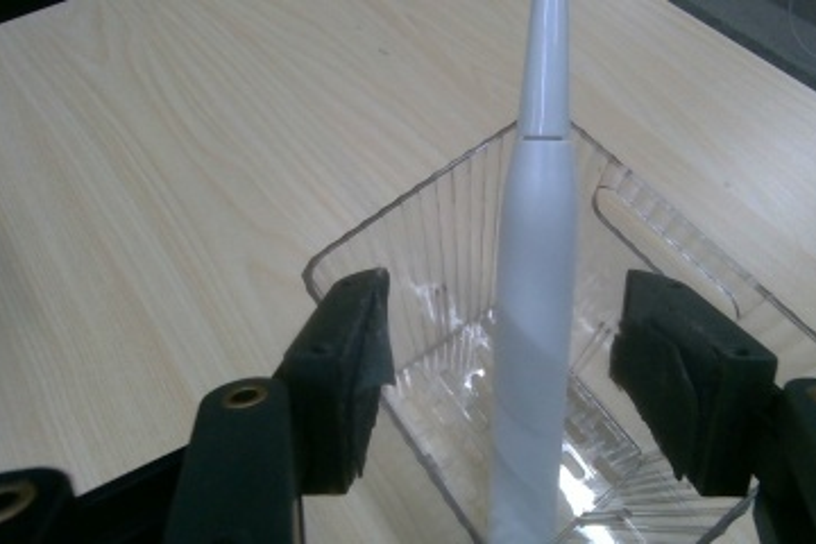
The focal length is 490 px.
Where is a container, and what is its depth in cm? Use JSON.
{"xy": [429, 236], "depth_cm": 15.9}
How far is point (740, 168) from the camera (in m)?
0.29
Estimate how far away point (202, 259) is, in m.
0.25
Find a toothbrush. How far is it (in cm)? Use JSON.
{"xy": [538, 211], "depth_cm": 13.5}
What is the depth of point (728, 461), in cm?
7.6
